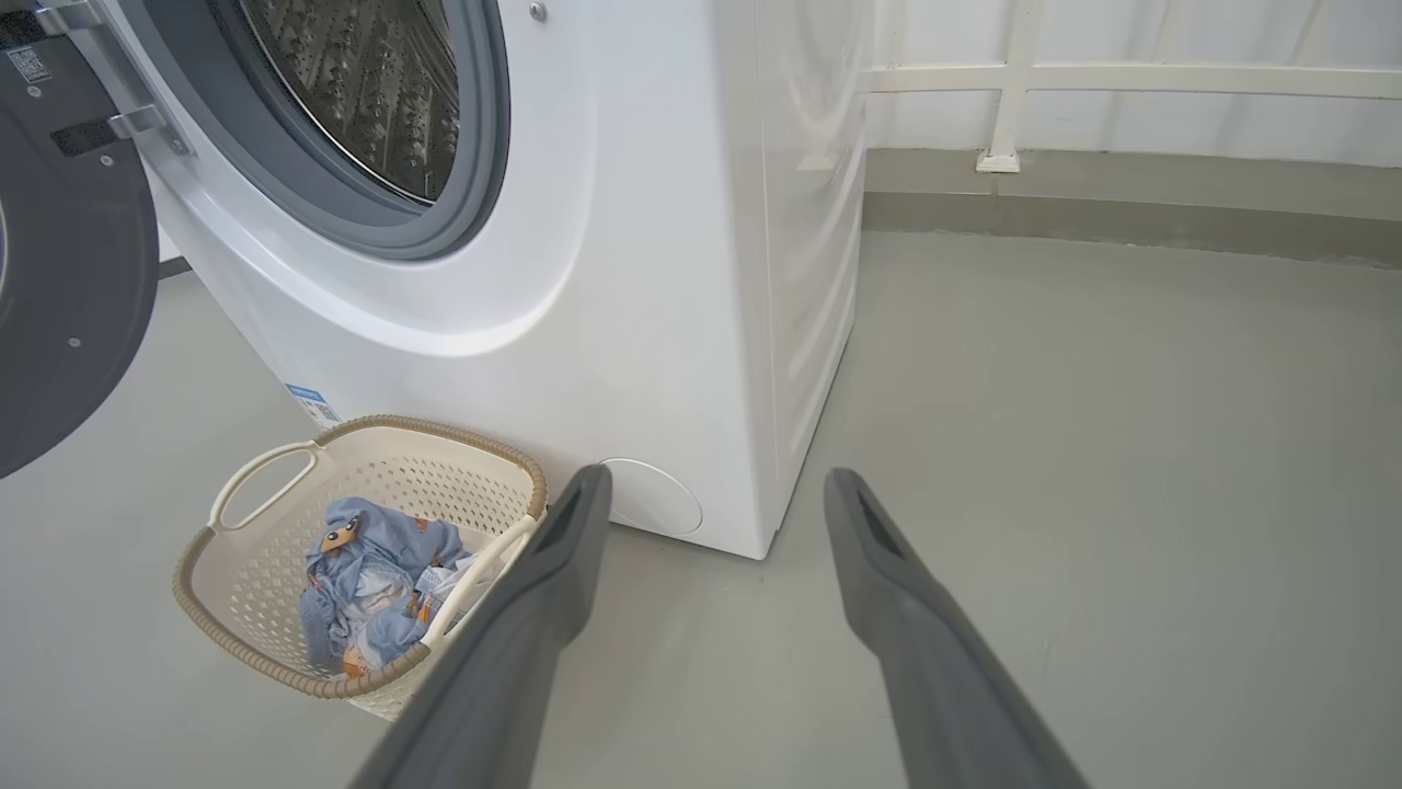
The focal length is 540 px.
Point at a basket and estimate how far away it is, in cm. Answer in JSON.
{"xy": [431, 469], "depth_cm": 54.8}
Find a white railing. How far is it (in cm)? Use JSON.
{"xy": [1020, 75], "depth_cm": 81.3}
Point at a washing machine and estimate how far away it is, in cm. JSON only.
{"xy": [508, 198], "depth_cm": 34.0}
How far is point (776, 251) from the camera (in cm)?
33.0
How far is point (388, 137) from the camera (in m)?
0.499
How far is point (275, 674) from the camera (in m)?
0.335
